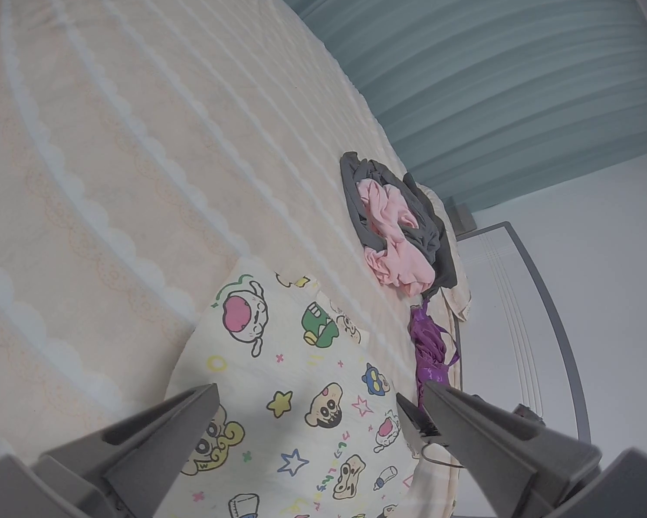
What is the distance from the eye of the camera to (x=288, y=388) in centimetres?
15.6

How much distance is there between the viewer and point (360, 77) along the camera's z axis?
3.859ft

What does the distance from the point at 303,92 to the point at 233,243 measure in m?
0.432

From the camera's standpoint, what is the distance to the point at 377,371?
0.252m

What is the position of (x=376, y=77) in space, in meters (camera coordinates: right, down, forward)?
(0.322, -1.107, 1.151)

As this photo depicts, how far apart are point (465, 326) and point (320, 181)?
91.6 cm

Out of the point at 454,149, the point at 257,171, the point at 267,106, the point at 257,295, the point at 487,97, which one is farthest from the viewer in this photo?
the point at 454,149

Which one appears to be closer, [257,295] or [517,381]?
[257,295]

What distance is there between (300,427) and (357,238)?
307mm

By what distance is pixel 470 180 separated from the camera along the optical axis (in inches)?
55.56

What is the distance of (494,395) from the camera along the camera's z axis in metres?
0.584

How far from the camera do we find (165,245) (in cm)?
14.3

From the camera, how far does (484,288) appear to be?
946mm

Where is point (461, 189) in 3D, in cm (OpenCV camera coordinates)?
(101.0, -52.7, 148.2)

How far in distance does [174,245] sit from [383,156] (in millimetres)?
812

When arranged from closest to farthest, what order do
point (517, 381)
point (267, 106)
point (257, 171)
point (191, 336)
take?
point (191, 336), point (257, 171), point (267, 106), point (517, 381)

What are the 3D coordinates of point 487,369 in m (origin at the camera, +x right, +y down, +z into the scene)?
(0.620, 0.401, 0.673)

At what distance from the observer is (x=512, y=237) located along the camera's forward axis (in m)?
1.059

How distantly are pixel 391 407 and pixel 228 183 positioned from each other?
31.3cm

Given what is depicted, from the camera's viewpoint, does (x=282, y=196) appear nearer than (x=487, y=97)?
Yes

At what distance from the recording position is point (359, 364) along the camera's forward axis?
23.4cm

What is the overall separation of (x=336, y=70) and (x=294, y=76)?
0.561 meters

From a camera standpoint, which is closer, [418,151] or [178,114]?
[178,114]
